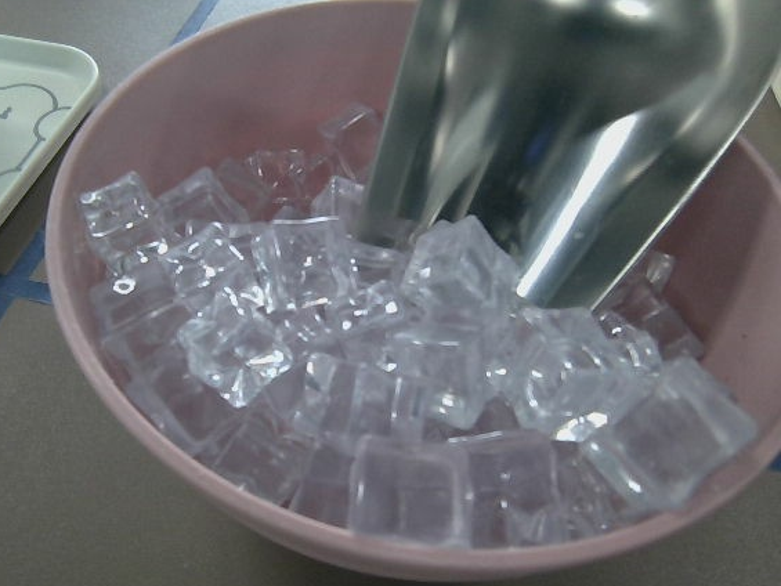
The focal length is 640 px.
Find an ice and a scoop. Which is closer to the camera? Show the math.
Ice: at (426, 478), depth ~ 15.3 cm
Scoop: at (567, 122), depth ~ 19.1 cm
Depths: 15.3 < 19.1
Closer to the camera: ice
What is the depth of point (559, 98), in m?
0.189
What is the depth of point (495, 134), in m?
0.203
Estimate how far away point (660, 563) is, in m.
0.213
